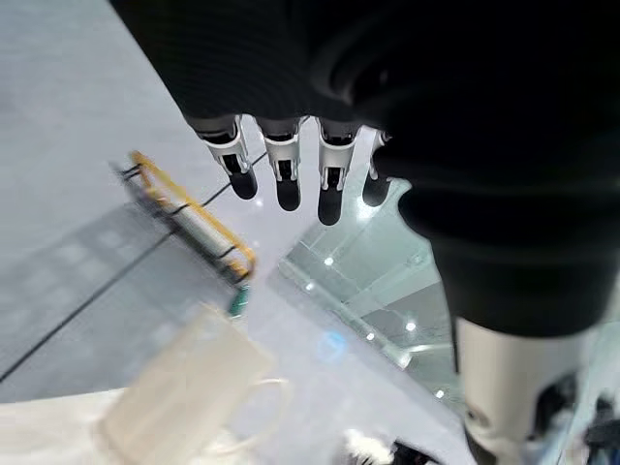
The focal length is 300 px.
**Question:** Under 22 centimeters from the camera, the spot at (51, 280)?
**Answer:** no

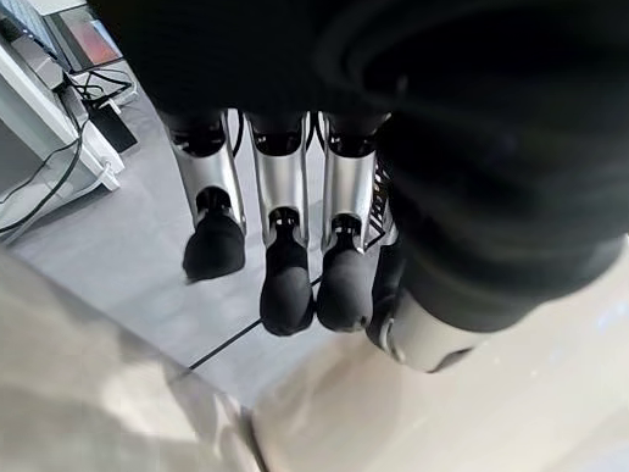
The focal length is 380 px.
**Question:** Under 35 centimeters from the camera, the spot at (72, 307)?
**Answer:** yes

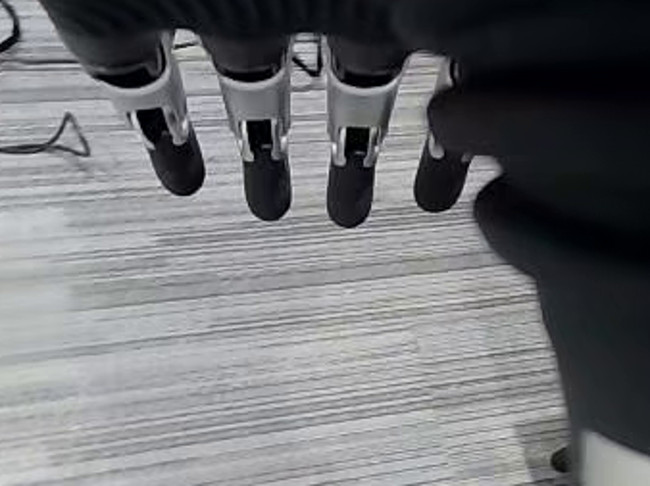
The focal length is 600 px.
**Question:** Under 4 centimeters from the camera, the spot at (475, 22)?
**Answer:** no

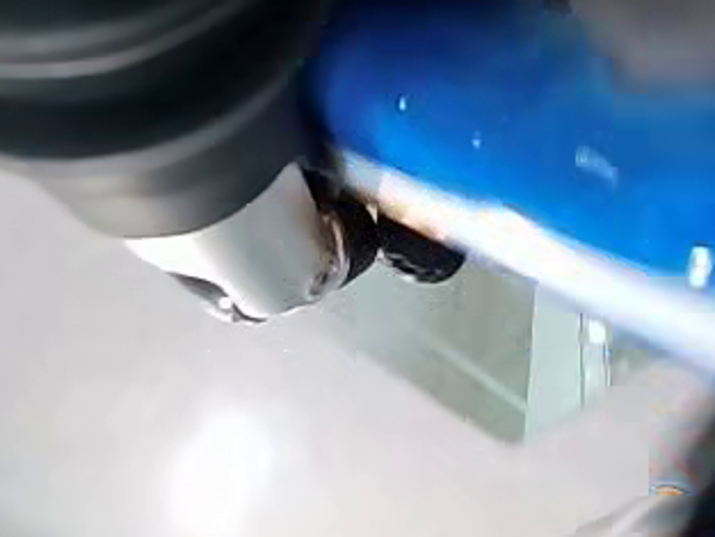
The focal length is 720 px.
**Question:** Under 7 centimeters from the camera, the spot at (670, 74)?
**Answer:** no

